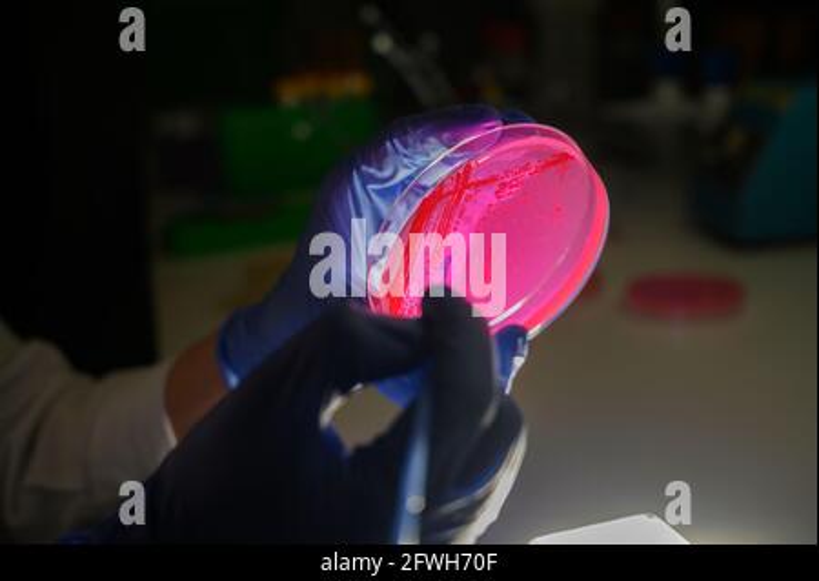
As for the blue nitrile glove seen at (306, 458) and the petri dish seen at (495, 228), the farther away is the petri dish.
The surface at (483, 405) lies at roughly 42.2 cm from the camera.
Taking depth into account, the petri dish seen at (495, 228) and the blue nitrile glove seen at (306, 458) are 13.4 cm apart.
